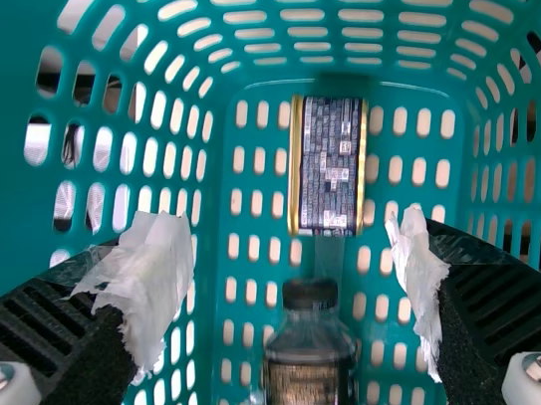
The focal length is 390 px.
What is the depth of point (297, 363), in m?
0.249
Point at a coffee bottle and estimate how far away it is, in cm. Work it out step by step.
Position in the image: (311, 394)
Endpoints: (262, 376), (352, 376)
Span in the image = 352 - 262 = 90 px
True span ≈ 6.0 cm
Distance = focal length · true span / span in the image = 390 · 6.0 / 90 = 26.0 cm
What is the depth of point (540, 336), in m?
0.078
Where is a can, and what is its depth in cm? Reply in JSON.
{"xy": [328, 166], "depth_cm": 25.7}
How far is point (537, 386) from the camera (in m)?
0.064
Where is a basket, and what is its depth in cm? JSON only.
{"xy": [25, 225], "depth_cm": 17.6}
